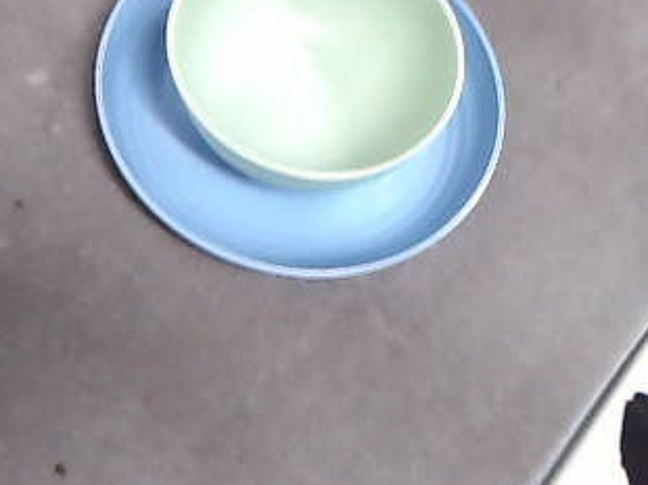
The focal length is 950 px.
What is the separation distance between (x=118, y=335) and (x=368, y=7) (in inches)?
8.07

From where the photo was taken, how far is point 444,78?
45.1cm

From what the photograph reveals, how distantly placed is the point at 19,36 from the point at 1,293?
14.0 cm

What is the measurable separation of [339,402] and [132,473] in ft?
0.311

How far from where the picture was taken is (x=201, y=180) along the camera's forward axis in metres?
0.452

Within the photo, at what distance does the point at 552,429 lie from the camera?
0.439 metres

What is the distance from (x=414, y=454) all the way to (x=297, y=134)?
163 mm

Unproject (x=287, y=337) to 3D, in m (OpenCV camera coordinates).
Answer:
(-0.017, 0.043, 0.435)

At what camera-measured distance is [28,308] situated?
1.374ft

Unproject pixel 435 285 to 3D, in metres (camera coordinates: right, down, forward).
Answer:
(0.053, 0.020, 0.458)

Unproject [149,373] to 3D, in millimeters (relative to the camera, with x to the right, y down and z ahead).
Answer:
(-77, 57, 417)

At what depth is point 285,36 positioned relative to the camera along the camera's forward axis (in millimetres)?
488

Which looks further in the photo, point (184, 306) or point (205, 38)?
point (205, 38)

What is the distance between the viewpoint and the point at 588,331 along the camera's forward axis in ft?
1.515

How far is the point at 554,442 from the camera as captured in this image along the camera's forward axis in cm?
43.7

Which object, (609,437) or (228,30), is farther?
(228,30)

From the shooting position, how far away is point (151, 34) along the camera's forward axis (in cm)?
47.4

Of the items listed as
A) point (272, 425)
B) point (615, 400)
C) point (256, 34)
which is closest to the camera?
point (272, 425)

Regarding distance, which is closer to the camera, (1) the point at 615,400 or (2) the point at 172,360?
(2) the point at 172,360

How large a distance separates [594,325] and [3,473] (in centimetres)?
27.6

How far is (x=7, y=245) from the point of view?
1.407 feet

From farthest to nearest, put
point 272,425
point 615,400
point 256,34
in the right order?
1. point 256,34
2. point 615,400
3. point 272,425

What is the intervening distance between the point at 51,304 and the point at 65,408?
0.048 m
